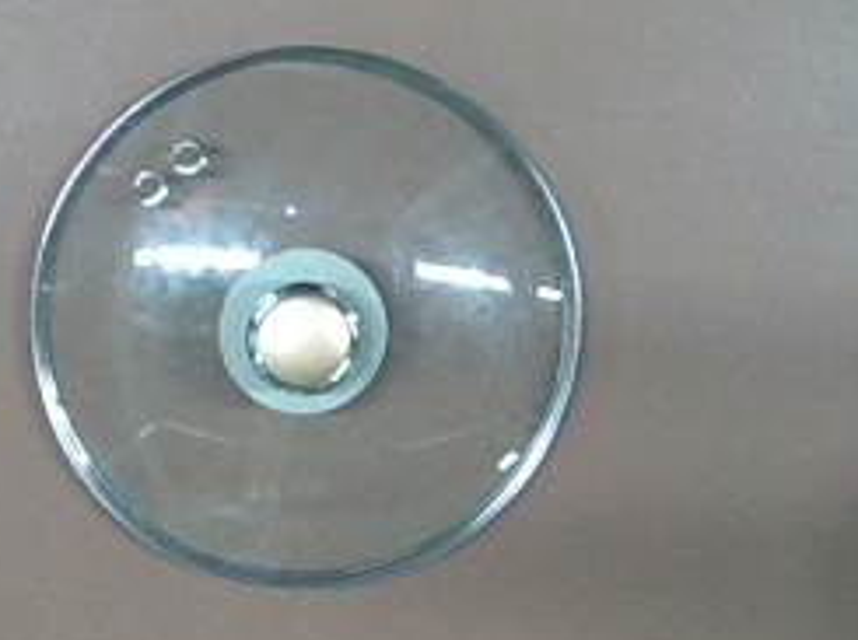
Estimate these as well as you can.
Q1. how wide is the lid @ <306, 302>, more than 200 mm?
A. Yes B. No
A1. A.

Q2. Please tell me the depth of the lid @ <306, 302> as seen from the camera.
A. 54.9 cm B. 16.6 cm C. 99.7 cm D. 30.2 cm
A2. A.

